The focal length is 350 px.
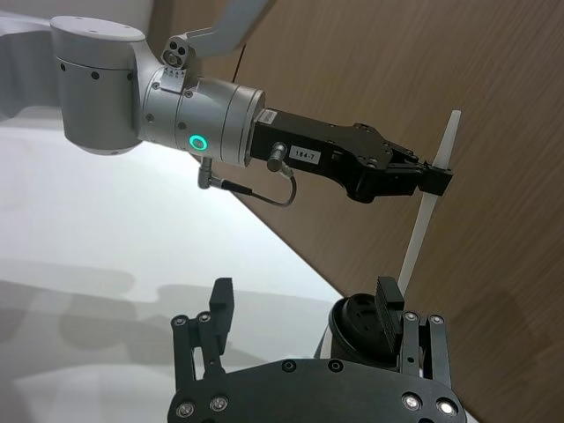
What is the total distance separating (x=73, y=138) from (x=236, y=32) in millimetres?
138

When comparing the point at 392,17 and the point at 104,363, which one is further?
the point at 392,17

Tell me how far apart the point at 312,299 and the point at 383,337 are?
19.5cm

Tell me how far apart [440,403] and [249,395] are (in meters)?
0.060

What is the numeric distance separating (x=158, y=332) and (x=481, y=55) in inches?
18.74

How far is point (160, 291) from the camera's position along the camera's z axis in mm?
423

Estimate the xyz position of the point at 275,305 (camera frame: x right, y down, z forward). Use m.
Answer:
(-0.011, 0.130, 0.480)

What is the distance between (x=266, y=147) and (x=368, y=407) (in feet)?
0.575

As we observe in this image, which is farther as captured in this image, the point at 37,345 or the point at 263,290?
the point at 263,290

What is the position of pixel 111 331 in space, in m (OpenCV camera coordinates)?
(-0.177, 0.124, 0.355)

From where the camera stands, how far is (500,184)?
39.3 centimetres

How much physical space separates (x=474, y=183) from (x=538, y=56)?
0.472 feet

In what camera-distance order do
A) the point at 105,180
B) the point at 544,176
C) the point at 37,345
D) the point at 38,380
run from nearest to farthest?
the point at 38,380 < the point at 37,345 < the point at 544,176 < the point at 105,180

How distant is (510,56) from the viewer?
14.68 inches

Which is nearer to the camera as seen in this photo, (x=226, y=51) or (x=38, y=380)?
(x=226, y=51)

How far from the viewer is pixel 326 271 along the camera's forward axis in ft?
1.880

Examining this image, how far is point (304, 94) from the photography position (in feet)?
1.847

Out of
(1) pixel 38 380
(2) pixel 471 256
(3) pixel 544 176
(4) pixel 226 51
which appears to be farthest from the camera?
(2) pixel 471 256

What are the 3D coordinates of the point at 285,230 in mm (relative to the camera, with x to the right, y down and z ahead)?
(3, 34, 625)

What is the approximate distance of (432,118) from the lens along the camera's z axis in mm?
435

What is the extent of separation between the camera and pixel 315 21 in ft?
1.749

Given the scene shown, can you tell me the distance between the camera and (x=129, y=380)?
32.1 cm

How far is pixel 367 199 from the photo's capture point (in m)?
0.227
